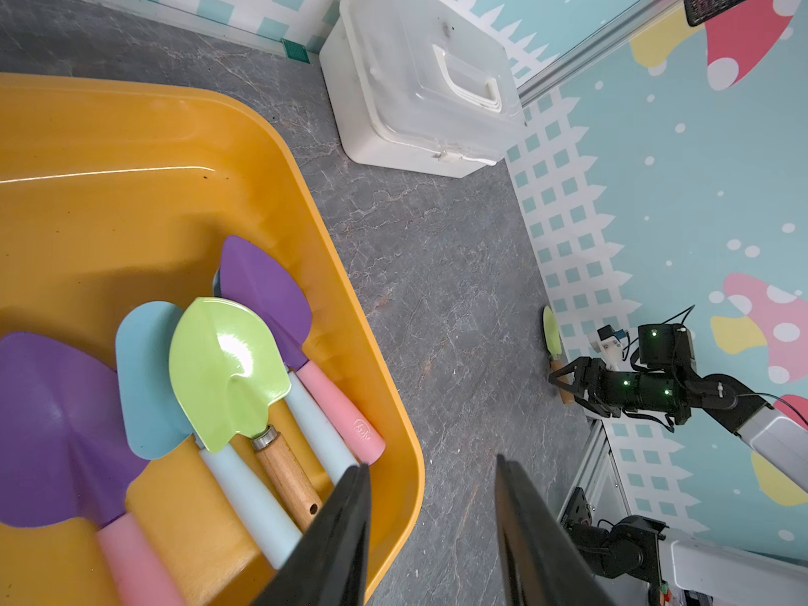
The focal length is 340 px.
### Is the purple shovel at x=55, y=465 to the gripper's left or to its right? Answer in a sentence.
In this image, the purple shovel at x=55, y=465 sits on the gripper's left.

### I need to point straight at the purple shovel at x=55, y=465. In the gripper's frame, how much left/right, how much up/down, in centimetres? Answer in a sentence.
The sideways and vertical offset from the gripper's axis to the purple shovel at x=55, y=465 is 21.3 centimetres left and 8.1 centimetres down.

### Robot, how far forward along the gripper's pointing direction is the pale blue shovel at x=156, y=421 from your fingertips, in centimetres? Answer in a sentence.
The forward offset of the pale blue shovel at x=156, y=421 from the gripper's fingertips along the gripper's pointing direction is 9.9 centimetres.

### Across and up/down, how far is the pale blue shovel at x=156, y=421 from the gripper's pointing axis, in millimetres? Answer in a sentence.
In the end effector's frame, pointing the fingers straight at the pale blue shovel at x=156, y=421 calls for a shift of 177 millimetres left and 81 millimetres down.

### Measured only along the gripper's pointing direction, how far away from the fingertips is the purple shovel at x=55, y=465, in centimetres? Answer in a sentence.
Moving straight along its axis, the tool tip reaches the level of the purple shovel at x=55, y=465 after 6.9 centimetres.

